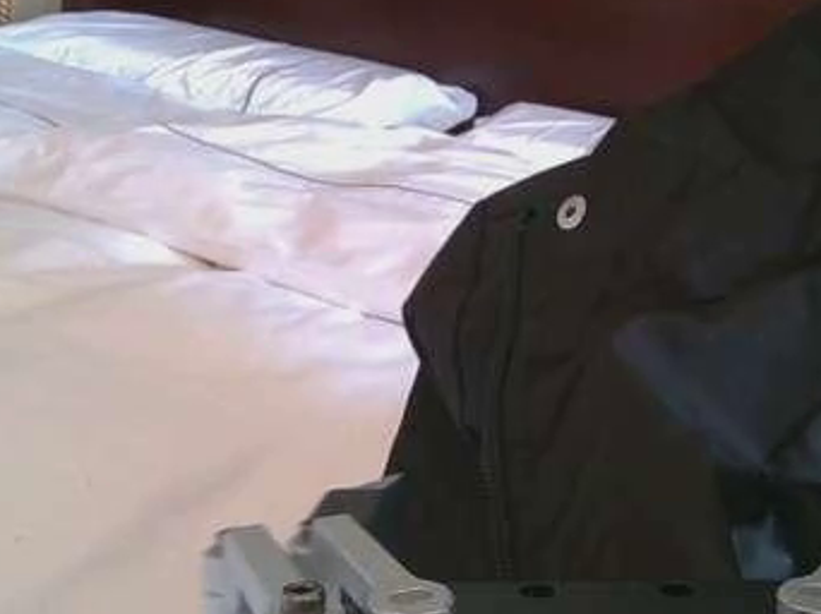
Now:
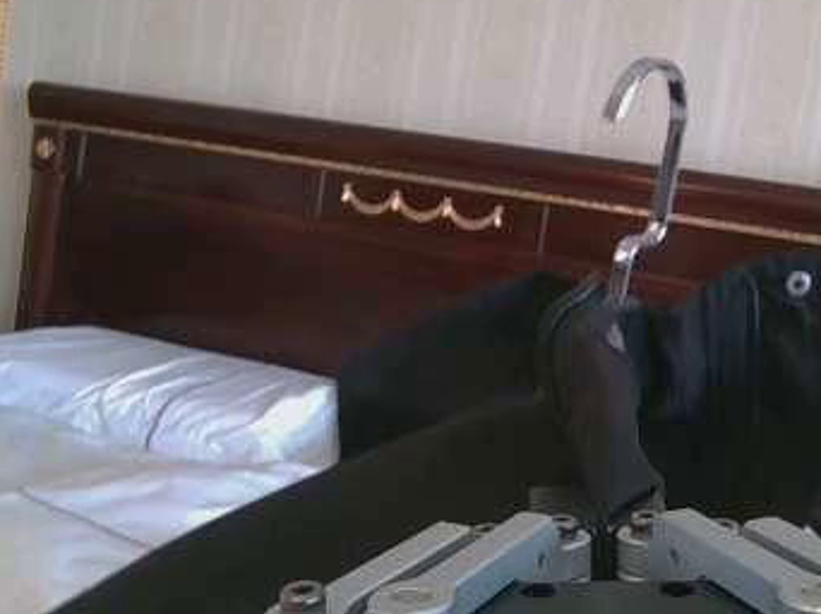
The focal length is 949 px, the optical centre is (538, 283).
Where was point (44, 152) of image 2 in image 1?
out of view
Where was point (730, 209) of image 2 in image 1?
out of view
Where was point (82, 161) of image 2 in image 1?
out of view
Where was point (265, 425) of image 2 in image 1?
[363, 104]
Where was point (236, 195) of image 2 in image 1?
out of view
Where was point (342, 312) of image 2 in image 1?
[421, 1]
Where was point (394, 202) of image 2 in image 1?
out of view
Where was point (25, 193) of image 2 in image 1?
out of view
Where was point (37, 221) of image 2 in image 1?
out of view
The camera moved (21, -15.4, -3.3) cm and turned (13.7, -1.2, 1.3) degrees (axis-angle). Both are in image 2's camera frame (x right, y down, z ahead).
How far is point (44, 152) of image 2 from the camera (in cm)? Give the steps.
Match in image 1: out of view, so can't triangulate
Estimated depth ≈ 212.5 cm
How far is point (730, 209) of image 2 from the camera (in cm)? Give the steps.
Match in image 1: out of view, so can't triangulate
Estimated depth ≈ 171.3 cm
